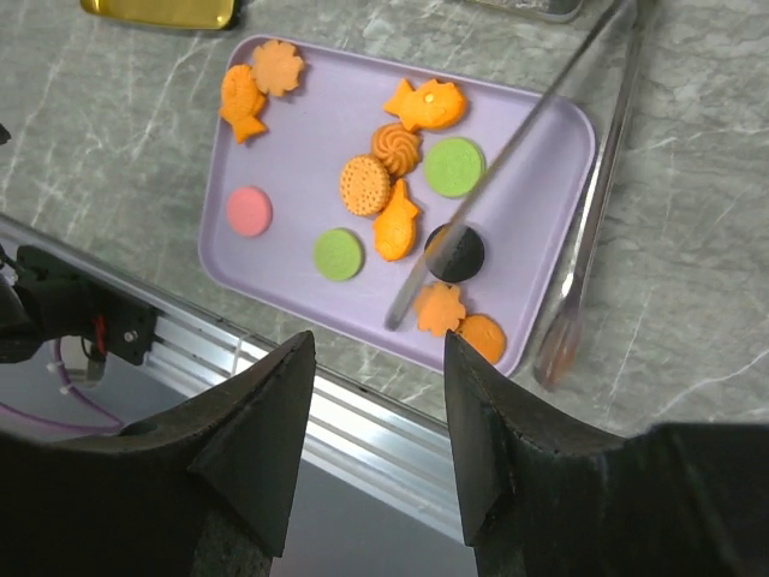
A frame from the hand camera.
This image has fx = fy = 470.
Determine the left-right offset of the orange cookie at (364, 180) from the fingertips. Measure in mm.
Left 19 mm
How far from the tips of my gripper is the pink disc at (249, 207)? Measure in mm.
312 mm
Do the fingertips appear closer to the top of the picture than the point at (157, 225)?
No
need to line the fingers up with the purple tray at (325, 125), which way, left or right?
Left
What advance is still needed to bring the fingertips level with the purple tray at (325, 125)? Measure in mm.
271 mm
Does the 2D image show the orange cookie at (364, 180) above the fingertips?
Yes
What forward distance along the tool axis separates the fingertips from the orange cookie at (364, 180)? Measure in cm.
21.7 cm
